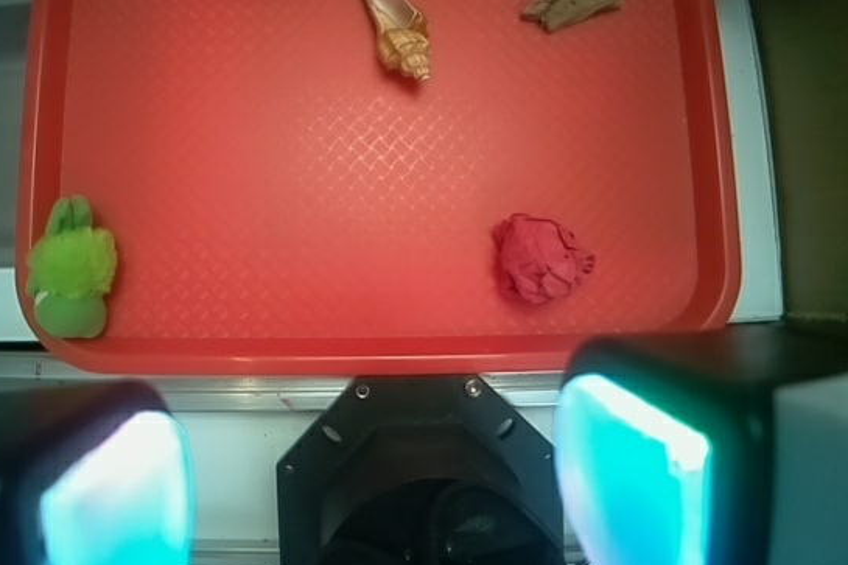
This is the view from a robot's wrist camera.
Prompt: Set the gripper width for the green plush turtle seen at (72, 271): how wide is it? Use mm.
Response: 45 millimeters.

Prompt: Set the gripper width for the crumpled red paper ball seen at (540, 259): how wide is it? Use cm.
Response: 5.3 centimeters.

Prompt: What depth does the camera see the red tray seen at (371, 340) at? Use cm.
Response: 28.0 centimeters.

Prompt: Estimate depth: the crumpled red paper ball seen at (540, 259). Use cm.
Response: 26.7 centimeters.

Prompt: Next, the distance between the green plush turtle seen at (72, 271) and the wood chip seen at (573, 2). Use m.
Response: 0.314 meters.

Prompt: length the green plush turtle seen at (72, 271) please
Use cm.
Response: 7.4 centimeters.

